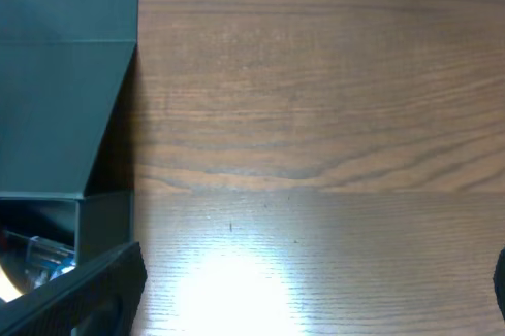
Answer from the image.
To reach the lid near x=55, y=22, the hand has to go left.
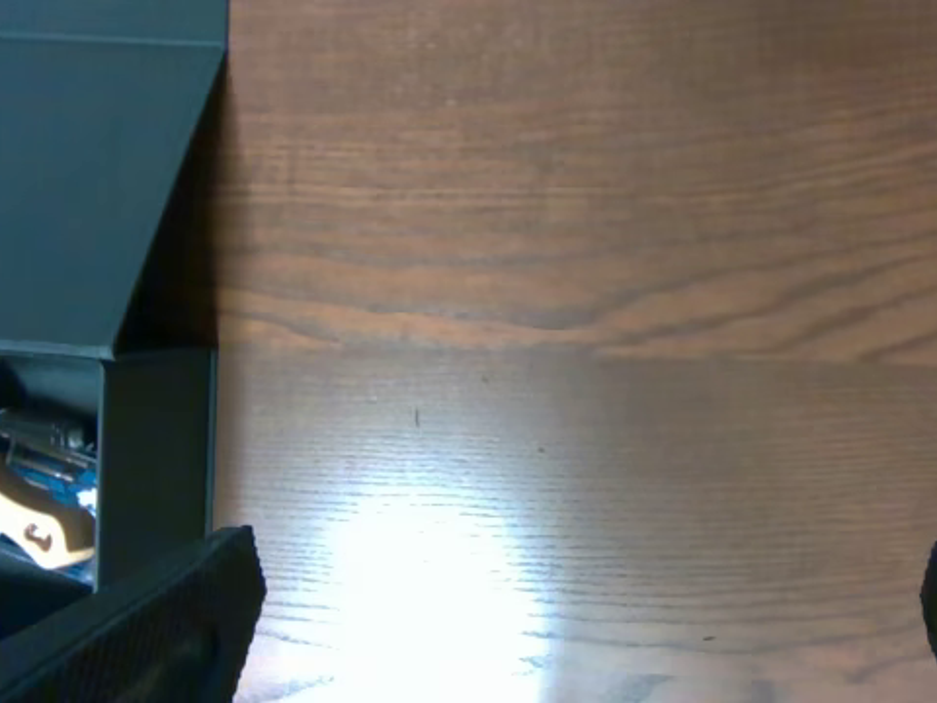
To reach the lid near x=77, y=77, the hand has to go left.
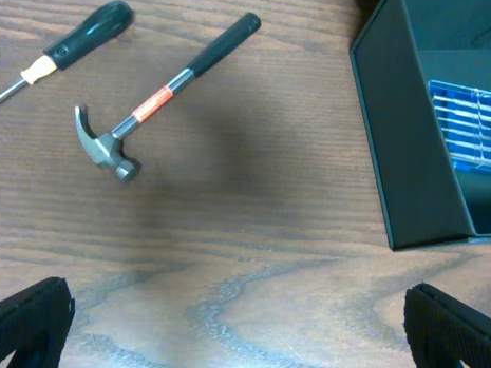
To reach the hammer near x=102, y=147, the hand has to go left.
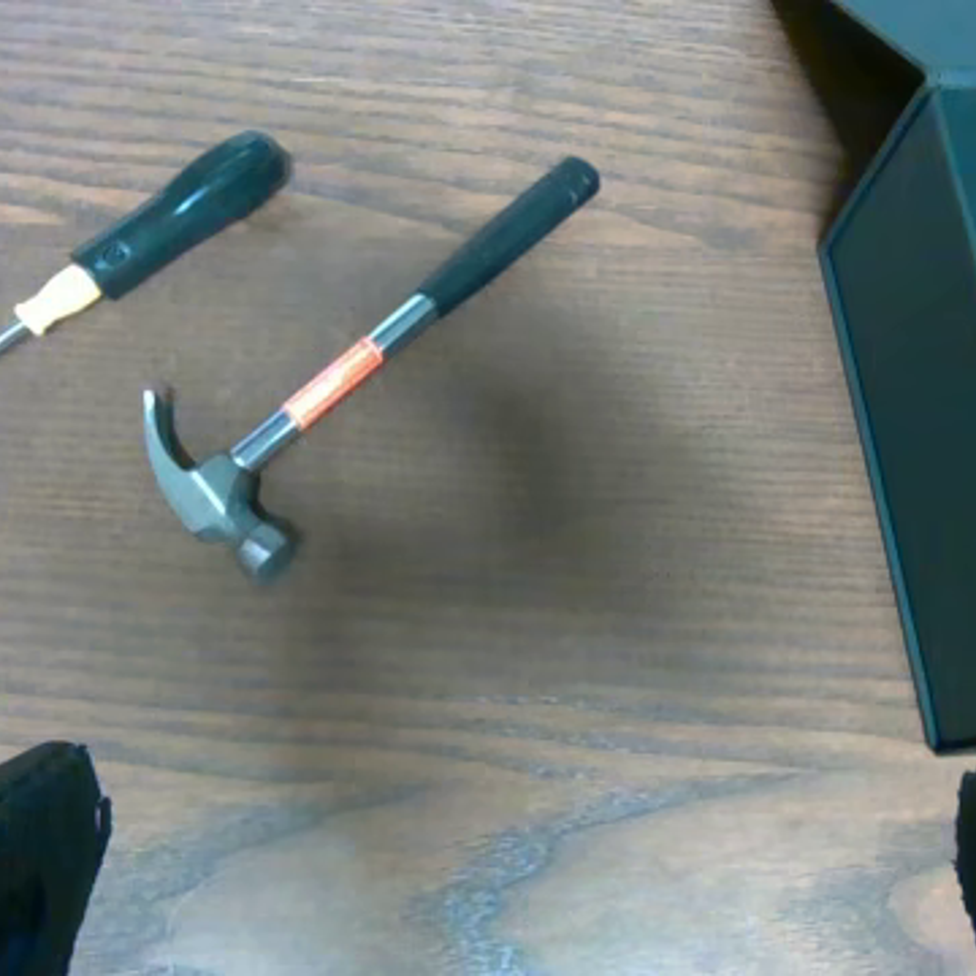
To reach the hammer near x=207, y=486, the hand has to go left.
